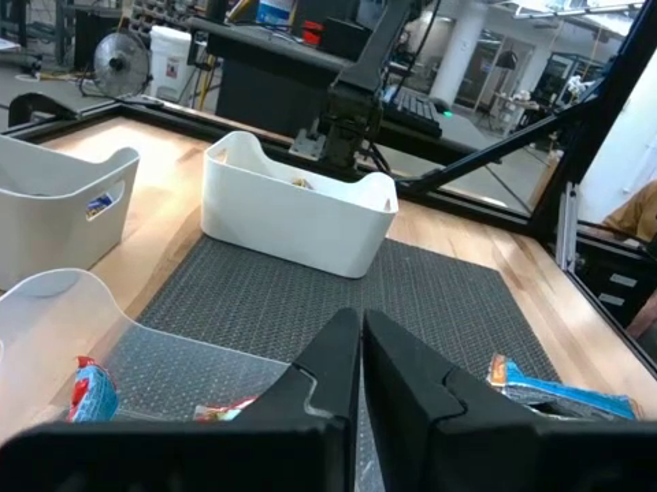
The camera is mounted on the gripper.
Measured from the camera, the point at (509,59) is 138.8 in away.
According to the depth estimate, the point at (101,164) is 15.7 in from the camera.
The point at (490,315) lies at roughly 20.0 in from the camera.
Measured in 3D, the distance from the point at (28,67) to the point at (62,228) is 162.8 in.
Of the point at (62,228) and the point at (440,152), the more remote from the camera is the point at (440,152).
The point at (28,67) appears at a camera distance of 137.5 in.
